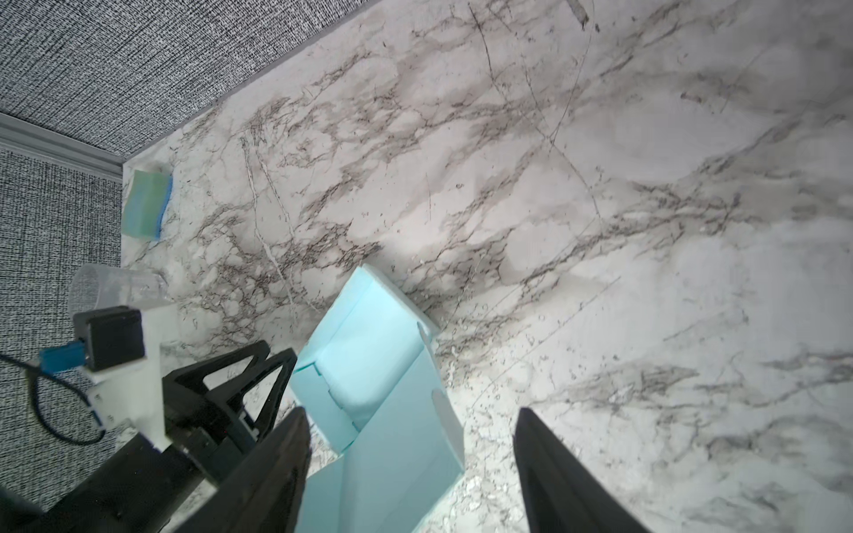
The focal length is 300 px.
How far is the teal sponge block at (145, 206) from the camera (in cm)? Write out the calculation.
True size ≈ 10.8 cm
Opposite edges: (138, 237), (154, 172)
Size in pixels = sqrt((154 - 138)^2 + (237 - 172)^2) = 67 px
Depth = focal length * true size / size in pixels = 300 * 10.8 / 67 = 48.4 cm
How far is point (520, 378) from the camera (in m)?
0.285
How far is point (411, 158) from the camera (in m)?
0.361
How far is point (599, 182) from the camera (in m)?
0.281
